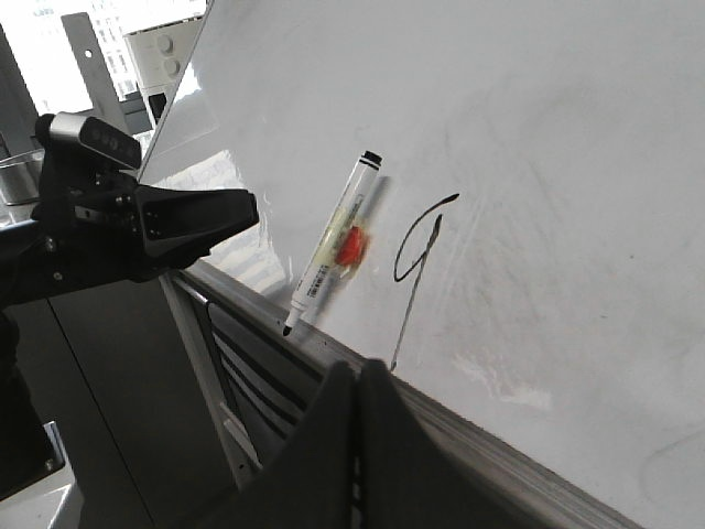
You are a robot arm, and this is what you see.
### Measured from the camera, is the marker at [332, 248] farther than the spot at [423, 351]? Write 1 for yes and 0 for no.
1

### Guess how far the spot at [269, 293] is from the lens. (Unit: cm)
44.7 cm

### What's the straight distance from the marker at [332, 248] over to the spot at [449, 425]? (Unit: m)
0.143 m

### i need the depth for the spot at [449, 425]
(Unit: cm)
26.5 cm

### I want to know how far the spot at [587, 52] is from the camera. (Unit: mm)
280 mm

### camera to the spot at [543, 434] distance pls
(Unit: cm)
23.2 cm

